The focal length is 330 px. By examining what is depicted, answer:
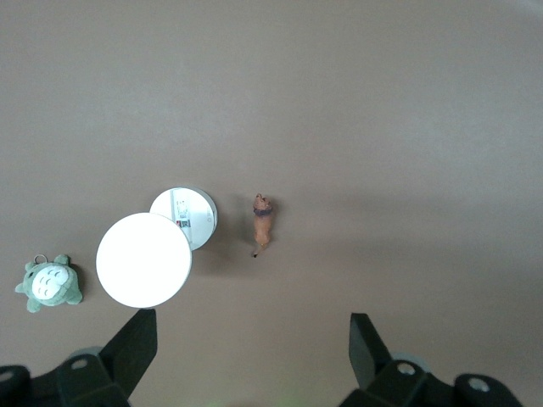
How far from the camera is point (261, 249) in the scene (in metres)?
0.63

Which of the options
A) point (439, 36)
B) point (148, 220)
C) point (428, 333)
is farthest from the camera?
point (428, 333)

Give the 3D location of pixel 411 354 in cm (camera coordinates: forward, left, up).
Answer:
(66.7, -28.0, -30.0)

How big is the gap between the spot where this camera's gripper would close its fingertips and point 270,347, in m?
0.55

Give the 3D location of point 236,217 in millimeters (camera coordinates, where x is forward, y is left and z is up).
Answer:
(625, 72, -20)

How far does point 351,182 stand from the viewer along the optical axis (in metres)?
0.61

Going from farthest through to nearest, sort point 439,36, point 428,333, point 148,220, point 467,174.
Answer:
point 428,333, point 467,174, point 439,36, point 148,220

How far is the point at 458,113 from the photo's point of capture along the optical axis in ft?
1.94

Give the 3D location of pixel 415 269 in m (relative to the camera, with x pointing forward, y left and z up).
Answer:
(0.639, -0.275, -0.121)

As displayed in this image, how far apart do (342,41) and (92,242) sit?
59.6 cm

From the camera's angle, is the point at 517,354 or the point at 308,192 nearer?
the point at 308,192

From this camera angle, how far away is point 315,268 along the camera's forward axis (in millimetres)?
640

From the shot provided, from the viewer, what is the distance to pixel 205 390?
2.249ft

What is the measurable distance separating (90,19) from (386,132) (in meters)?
0.56

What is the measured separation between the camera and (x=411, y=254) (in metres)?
0.63

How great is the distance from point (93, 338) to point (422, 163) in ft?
2.41

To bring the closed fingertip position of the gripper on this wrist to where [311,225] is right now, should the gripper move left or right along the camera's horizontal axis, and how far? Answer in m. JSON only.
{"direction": "right", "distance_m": 0.082}

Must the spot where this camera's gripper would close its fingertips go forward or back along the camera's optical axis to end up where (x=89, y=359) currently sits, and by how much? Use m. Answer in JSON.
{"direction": "back", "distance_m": 0.057}

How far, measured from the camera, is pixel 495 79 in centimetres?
58.1

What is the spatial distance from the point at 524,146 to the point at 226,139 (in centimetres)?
54.7

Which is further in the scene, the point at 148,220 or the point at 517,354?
the point at 517,354

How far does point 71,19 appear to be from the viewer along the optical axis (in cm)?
56.9

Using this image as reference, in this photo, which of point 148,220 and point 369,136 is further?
point 369,136

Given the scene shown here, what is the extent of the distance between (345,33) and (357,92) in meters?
0.10

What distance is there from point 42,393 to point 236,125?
539 mm

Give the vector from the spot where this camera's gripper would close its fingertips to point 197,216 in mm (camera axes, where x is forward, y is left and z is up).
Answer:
(427, 128, 45)

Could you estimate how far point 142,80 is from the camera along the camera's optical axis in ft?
1.92
